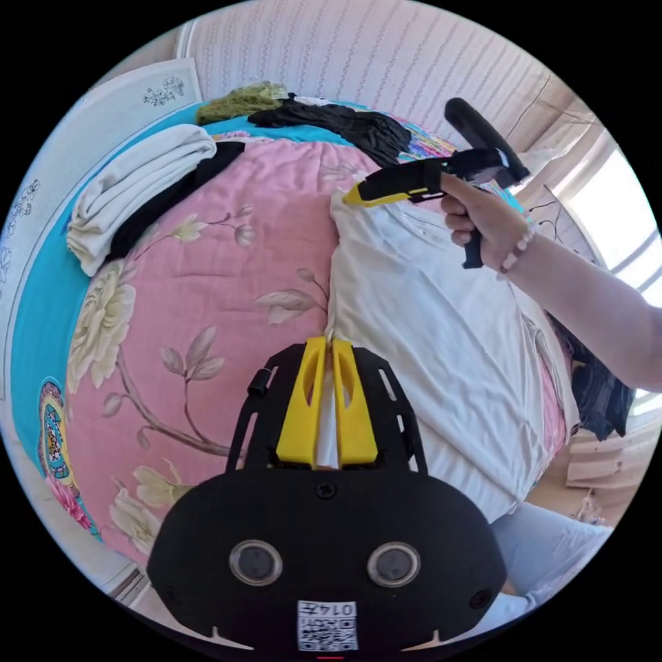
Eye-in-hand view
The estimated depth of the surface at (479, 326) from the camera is 26.0 cm.
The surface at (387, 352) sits 21.1 cm from the camera.
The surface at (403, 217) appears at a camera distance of 30.6 cm.
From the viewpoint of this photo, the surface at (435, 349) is 22.4 cm away.
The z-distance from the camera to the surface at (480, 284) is 30.9 cm.
